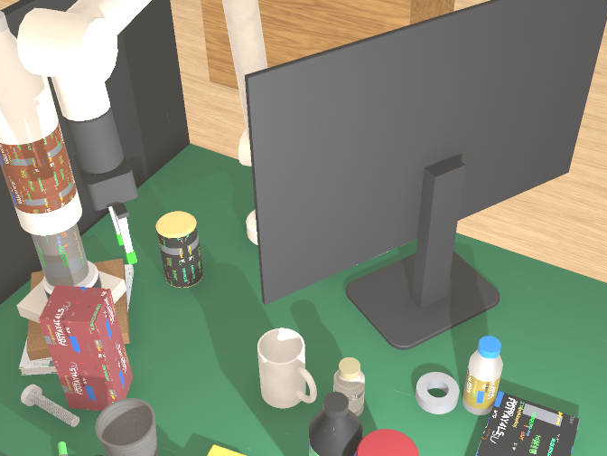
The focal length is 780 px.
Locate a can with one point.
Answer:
(62, 257)

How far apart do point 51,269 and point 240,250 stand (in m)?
0.355

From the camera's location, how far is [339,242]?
111.5 centimetres

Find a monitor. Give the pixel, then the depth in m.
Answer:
(415, 152), 1.090 m

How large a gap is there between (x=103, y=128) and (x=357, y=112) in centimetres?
33.0

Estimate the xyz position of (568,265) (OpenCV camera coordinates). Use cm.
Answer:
(78.3, 11.1, 229.8)

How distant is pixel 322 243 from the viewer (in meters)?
1.098

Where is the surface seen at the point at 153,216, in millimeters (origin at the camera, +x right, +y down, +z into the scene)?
(-285, -21, 1487)

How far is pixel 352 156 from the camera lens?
1029mm

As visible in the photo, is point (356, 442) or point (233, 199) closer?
point (356, 442)

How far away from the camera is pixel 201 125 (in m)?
2.903

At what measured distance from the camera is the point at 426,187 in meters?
1.131

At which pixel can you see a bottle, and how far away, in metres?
(350,384), 1.086 metres

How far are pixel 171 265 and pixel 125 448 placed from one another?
0.391m

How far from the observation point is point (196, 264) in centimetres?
131.9

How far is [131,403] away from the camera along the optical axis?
3.388 feet

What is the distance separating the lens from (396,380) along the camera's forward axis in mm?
1182

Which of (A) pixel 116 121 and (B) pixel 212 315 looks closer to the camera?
(B) pixel 212 315

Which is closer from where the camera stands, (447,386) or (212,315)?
(447,386)

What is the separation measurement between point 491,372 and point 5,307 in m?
0.798
